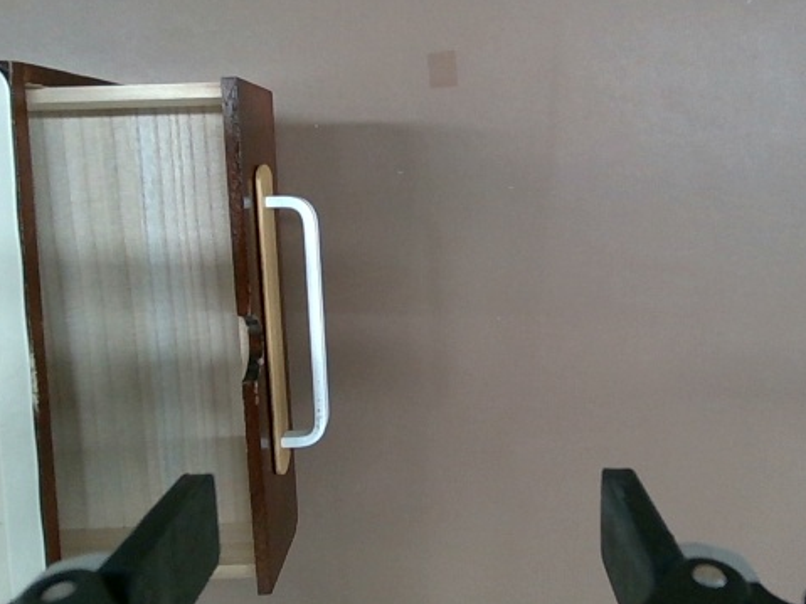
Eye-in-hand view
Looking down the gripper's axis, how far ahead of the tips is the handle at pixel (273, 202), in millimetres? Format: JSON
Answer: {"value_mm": 257}
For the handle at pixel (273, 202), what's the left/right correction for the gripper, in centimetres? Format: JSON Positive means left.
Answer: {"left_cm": 9.9}
